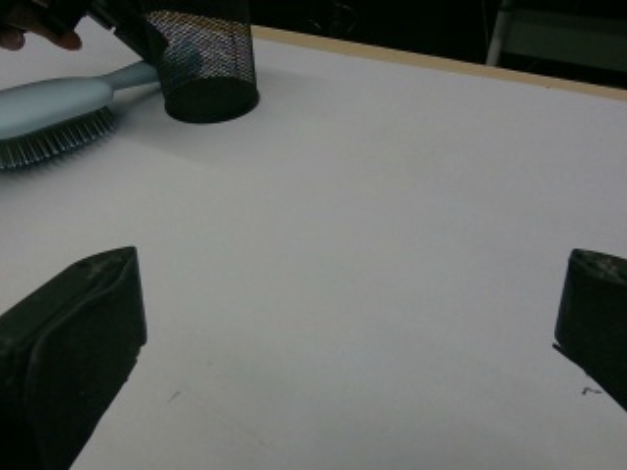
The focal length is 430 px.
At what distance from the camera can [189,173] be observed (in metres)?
0.295

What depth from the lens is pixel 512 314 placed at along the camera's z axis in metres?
0.201

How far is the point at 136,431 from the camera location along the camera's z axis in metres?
0.164

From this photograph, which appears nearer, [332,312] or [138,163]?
[332,312]

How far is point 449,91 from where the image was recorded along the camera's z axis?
0.382m

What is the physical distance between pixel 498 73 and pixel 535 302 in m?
0.345

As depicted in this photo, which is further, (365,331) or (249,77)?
(249,77)

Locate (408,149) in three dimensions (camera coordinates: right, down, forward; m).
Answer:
(0.069, -0.062, 0.311)

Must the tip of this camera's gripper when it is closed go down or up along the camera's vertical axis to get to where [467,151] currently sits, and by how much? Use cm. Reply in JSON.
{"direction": "up", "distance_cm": 6.6}

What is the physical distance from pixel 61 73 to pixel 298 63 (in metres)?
0.246

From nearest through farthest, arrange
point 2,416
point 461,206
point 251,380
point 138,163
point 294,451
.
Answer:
point 2,416 → point 294,451 → point 251,380 → point 461,206 → point 138,163

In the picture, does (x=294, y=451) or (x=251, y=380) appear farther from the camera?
(x=251, y=380)

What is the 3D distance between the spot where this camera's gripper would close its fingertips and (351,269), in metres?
0.114

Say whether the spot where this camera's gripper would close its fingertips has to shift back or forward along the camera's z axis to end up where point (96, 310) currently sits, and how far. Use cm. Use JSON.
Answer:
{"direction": "back", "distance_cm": 4.3}

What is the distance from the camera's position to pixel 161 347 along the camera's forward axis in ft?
0.631

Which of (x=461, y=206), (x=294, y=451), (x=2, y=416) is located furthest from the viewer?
(x=461, y=206)

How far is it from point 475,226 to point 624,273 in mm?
176

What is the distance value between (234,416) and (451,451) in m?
0.084

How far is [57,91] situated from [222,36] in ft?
0.416

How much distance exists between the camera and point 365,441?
0.525 ft

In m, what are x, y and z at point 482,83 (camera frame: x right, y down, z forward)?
(0.156, -0.140, 0.391)

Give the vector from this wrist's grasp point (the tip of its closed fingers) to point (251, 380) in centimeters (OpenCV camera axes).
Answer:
(-3.4, 5.5, 6.7)

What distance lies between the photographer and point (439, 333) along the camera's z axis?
0.194 m

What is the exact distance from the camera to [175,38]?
0.304 meters

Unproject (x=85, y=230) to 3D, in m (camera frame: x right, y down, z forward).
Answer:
(-0.137, -0.003, 0.253)

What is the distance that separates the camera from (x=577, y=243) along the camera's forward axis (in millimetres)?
235

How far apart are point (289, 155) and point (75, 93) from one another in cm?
16.3
